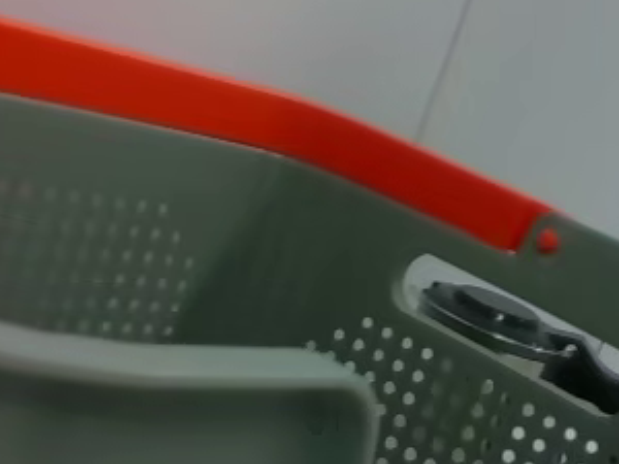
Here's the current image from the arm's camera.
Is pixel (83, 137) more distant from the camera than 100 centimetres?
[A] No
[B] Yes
[A] No
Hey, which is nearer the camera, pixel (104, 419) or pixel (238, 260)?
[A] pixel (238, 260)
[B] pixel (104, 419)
[B] pixel (104, 419)
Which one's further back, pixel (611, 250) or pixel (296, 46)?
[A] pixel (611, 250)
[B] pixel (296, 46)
[B] pixel (296, 46)
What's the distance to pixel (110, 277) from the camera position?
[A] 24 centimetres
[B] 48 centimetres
[B] 48 centimetres
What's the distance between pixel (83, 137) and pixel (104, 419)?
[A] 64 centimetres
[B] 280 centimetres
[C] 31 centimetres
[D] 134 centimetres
[C] 31 centimetres
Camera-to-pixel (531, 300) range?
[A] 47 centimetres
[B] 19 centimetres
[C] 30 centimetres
[A] 47 centimetres
